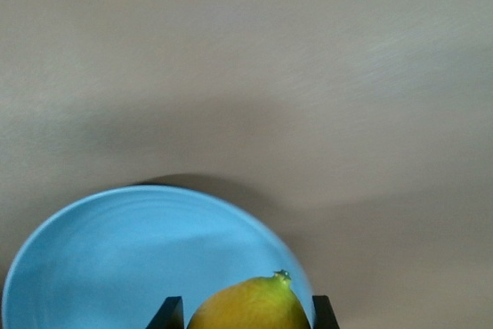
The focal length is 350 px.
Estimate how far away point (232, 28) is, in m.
0.205
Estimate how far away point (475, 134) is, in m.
0.223
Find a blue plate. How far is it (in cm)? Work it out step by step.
Position in the image: (92, 275)
Edges: (4, 292), (282, 243)
Apparent size = √((282 − 4)² + (292 − 243)²) = 282 px
Real size ≈ 17.4 cm
Distance = focal length × real size / apparent size = 350 × 17.4 / 282 = 21.6 cm
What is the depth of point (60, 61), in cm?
20.8
